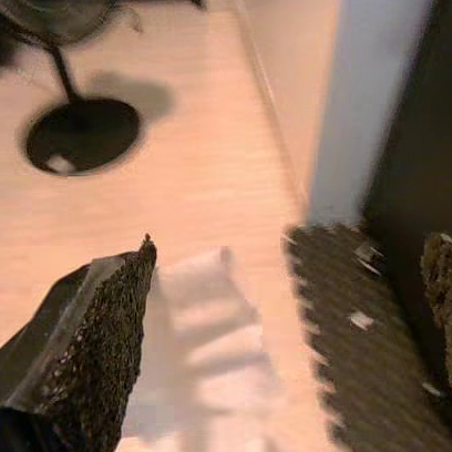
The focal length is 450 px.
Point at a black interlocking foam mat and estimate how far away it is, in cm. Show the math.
Position in the image: (360, 371)
Opposite edges: (318, 390), (413, 342)
Apparent size = √((413 − 318)² + (390 − 342)²) = 106 px
Real size ≈ 19.9 cm
Depth = focal length × real size ÷ apparent size = 450 × 19.9 ÷ 106 = 84.5 cm
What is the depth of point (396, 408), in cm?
76.8
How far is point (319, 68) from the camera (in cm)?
79.3
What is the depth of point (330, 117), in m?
0.81
